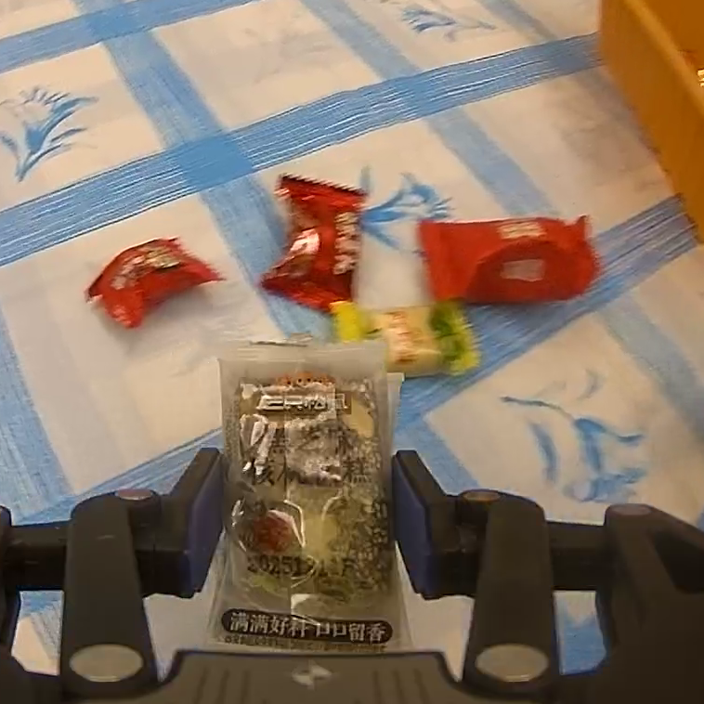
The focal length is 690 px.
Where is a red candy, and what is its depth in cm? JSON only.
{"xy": [144, 276], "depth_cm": 22.7}
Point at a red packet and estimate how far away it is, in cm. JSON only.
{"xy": [319, 264], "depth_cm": 24.2}
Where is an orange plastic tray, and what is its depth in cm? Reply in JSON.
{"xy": [665, 4], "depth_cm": 36.3}
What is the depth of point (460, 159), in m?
0.302
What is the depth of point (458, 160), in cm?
30.2
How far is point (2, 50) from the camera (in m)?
0.313
